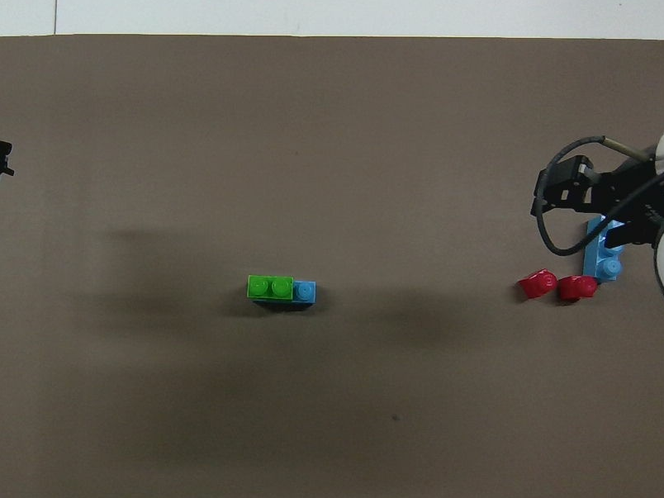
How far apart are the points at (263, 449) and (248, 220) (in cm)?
34.2
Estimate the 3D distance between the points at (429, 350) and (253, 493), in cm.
33.1
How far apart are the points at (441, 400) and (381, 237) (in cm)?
25.9
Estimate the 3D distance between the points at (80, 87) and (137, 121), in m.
0.105
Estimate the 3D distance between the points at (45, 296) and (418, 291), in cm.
55.9
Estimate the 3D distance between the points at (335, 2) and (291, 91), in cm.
16.7
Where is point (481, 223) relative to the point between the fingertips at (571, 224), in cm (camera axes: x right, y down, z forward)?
-1.6, -2.3, 24.4
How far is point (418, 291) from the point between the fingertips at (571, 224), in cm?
26.7
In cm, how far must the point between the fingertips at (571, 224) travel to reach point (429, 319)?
27.5
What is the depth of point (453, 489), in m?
0.820
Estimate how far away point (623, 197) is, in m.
0.499
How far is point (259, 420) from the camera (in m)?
0.836
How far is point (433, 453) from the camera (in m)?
0.830
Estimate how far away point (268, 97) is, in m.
0.890
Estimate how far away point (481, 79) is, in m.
0.891
